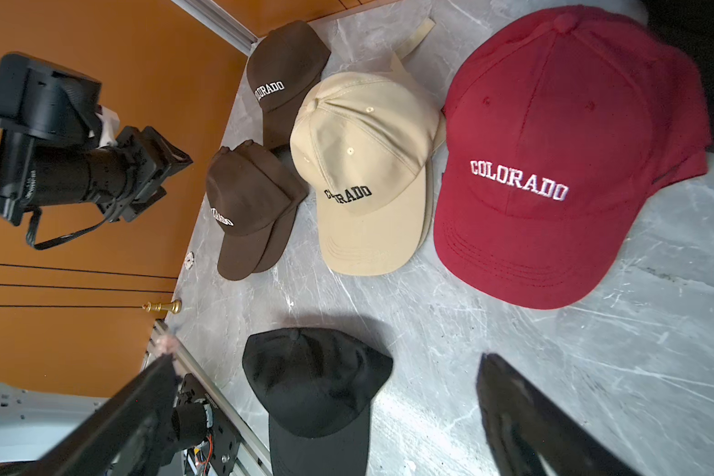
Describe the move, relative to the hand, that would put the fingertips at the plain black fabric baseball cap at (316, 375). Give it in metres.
Looks like 0.014 m left, 0.246 m down and 0.172 m forward.
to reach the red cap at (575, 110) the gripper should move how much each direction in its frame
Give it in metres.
Go 0.181 m right, 0.040 m up and 0.167 m forward.
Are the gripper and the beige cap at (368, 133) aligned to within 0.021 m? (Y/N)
N.
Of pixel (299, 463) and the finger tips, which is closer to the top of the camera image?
The finger tips are closer to the top edge than pixel (299, 463).
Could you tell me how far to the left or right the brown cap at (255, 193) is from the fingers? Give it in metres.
It comes to 0.116 m left.
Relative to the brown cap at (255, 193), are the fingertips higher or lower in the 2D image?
In the 2D image, the fingertips appear lower than the brown cap at (255, 193).
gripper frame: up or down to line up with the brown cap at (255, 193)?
In the tool frame, pointing straight at the brown cap at (255, 193) requires the gripper to move down.
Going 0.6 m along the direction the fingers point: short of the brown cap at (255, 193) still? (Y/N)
N.
